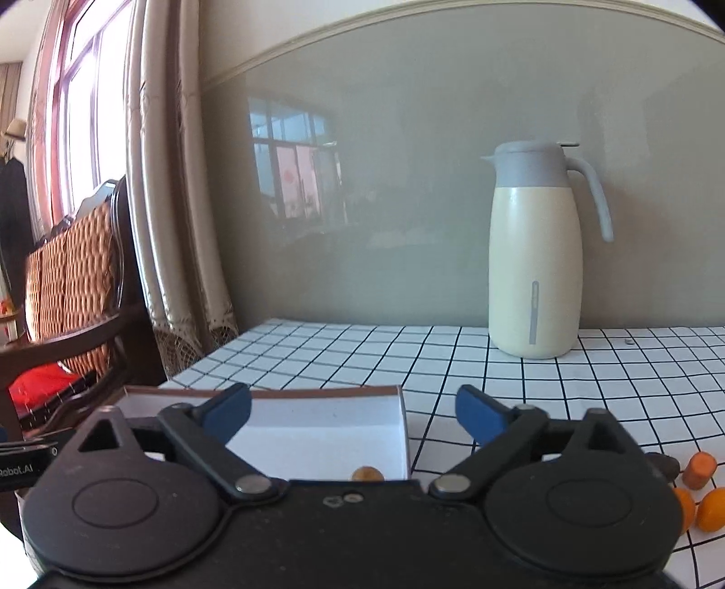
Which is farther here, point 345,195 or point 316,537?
point 345,195

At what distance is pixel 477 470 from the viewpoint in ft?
0.199

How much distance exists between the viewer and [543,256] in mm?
344

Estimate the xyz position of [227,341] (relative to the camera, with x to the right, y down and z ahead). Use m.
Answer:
(-0.268, 0.069, 0.669)

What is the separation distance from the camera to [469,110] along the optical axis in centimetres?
42.5

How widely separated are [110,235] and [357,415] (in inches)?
29.27

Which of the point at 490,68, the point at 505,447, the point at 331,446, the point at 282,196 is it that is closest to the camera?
the point at 505,447

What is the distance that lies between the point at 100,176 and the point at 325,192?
1170 millimetres

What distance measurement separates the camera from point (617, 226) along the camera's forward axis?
0.383 m

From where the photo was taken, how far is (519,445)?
0.068 metres

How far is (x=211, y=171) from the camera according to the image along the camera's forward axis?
2.115 ft

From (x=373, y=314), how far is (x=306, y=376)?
20.6 cm

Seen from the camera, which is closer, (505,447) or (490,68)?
(505,447)

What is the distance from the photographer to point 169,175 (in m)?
0.553

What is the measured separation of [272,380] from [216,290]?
308 mm

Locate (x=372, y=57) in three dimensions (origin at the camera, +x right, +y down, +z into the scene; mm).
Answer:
(27, -418, 450)

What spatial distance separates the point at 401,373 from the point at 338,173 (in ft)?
1.131

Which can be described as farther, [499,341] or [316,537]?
[499,341]

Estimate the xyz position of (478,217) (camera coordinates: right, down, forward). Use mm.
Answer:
(185, -136, 473)

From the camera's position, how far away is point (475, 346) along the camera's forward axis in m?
0.446

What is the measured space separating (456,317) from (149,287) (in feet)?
1.951

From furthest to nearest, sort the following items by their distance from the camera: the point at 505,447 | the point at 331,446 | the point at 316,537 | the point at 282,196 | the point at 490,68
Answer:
1. the point at 282,196
2. the point at 490,68
3. the point at 331,446
4. the point at 505,447
5. the point at 316,537

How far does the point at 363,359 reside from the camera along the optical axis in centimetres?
45.7
